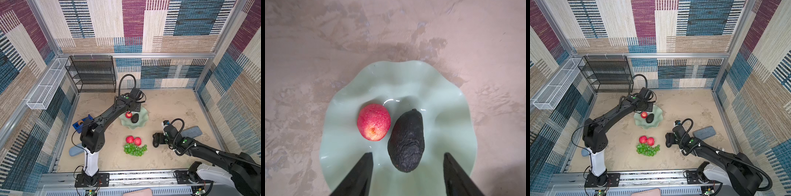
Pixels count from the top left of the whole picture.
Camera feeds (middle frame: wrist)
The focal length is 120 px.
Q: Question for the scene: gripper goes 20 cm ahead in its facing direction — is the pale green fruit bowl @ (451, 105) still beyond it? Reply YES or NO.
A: NO
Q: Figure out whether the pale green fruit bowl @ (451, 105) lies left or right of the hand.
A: Right
